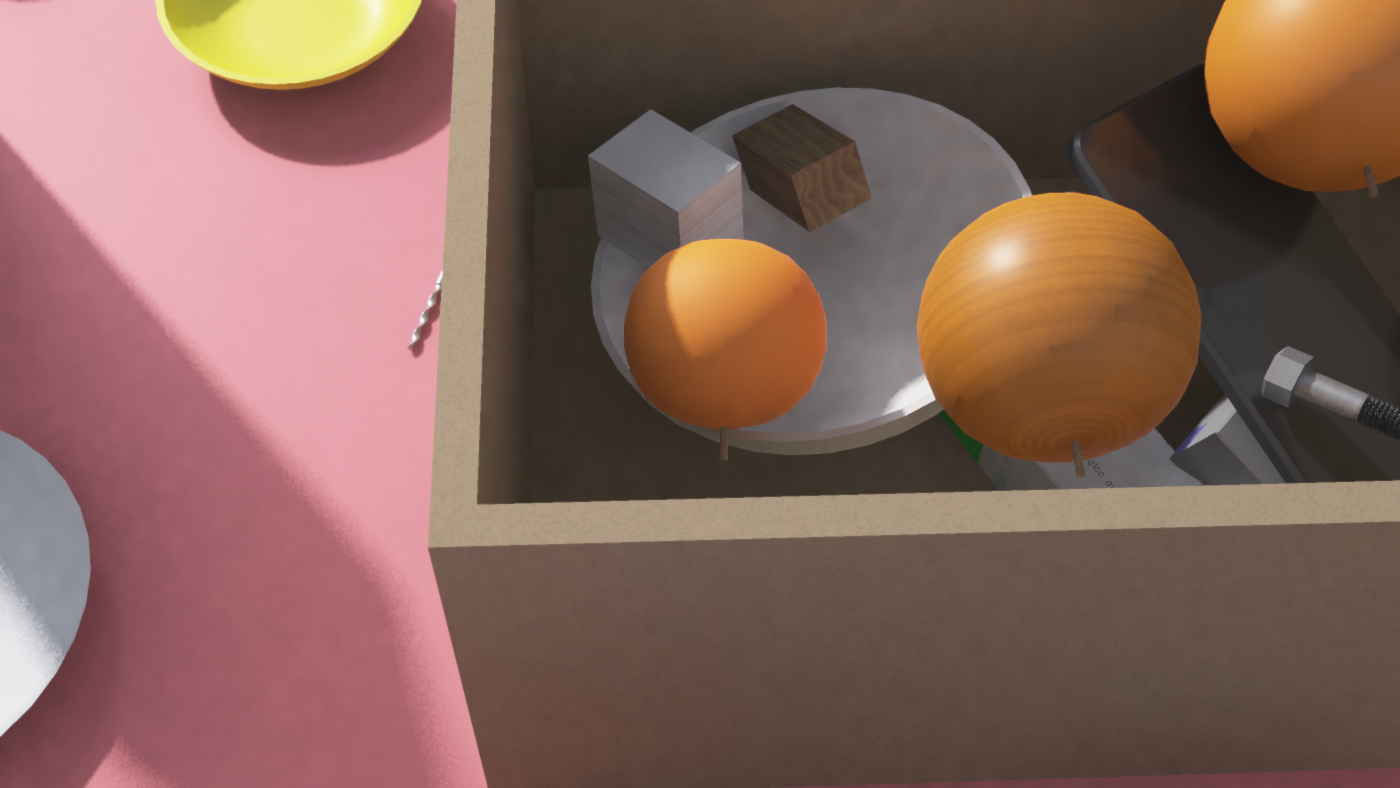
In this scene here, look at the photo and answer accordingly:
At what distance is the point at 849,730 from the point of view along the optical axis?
524mm

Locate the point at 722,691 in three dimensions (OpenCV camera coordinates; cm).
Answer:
(0.6, 8.5, 49.5)

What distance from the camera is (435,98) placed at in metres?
0.721

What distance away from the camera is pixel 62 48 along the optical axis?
2.407ft

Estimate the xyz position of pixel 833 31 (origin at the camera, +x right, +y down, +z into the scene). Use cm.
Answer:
(4.8, -13.0, 62.5)

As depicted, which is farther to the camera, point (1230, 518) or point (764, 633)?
point (764, 633)

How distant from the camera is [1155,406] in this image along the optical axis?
0.484 m

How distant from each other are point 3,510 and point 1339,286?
1.516 feet

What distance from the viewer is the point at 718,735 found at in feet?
1.716

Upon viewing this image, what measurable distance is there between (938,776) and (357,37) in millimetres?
392

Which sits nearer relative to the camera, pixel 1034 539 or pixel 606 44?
pixel 1034 539

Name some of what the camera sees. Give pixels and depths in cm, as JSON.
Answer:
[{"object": "block", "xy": [802, 167], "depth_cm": 58.4}]

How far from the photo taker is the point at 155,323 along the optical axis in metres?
0.658

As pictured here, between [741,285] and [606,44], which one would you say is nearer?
[741,285]

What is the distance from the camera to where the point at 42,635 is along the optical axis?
1.878ft

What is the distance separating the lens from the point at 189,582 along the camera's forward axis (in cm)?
59.9

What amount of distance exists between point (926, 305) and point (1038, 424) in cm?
4.8

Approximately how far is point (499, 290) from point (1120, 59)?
0.270m
